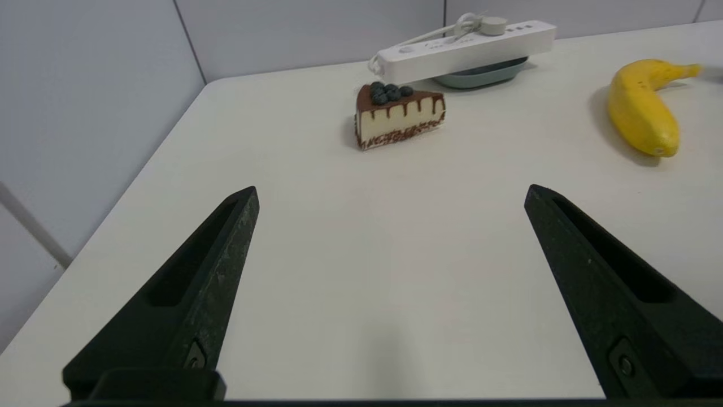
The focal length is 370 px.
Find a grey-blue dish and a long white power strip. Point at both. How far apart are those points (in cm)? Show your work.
Grey-blue dish: pixel (486, 75), depth ~ 45.8 cm
Long white power strip: pixel (408, 63), depth ~ 43.1 cm
Offset in the image plane ~ 10.2 cm
Depth offset = 45.8 - 43.1 = 2.7 cm
Total distance = sqrt(offset in the image plane**2 + depth offset**2) = sqrt(10.2**2 + 2.7**2) = 10.6 cm
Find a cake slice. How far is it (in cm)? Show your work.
Pixel: (400, 112)
Edges: (355, 119), (443, 98)
Size in the image = sqrt((443 - 355)**2 + (119 - 98)**2) = 90 px
Real size ~ 9.5 cm
Distance from the camera = focal length * real size / size in the image = 370 * 9.5 / 90 = 39.1 cm
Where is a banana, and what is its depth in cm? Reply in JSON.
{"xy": [641, 116], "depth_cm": 32.6}
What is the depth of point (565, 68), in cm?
49.6
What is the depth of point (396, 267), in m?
0.258
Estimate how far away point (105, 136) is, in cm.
36.4
